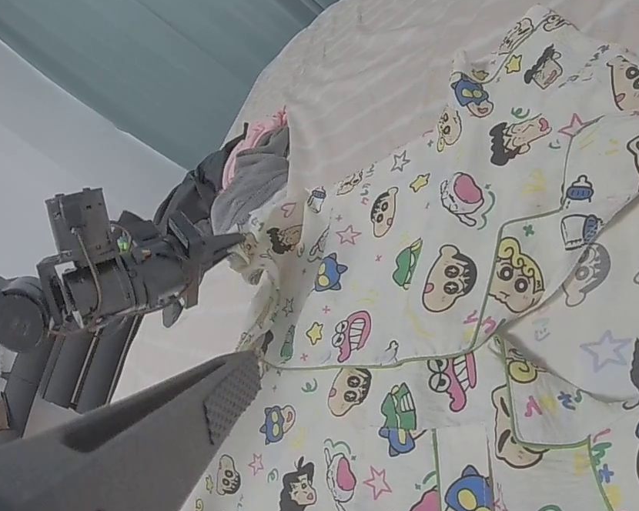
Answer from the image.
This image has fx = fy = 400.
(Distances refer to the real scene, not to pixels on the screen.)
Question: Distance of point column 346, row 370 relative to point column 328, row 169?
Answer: About 31.8 cm apart.

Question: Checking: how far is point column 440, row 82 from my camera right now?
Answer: Roughly 43.4 cm from the viewpoint.

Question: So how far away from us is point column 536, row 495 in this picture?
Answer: 17.6 cm from the camera.

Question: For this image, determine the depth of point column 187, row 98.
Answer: Somewhere near 218.5 cm.

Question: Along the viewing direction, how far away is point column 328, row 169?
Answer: Around 58.2 cm.

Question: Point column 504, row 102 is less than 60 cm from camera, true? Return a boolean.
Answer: True

